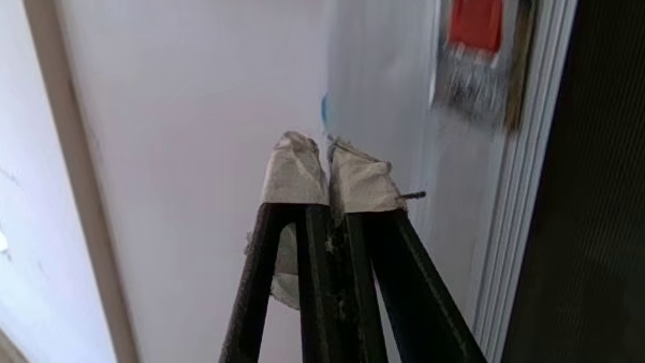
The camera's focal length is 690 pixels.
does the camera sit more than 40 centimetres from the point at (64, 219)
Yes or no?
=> Yes
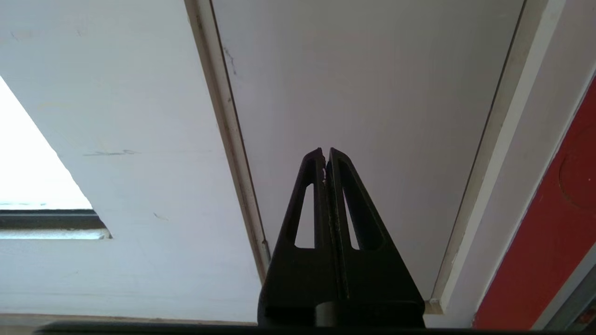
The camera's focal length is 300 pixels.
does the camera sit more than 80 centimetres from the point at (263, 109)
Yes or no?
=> No
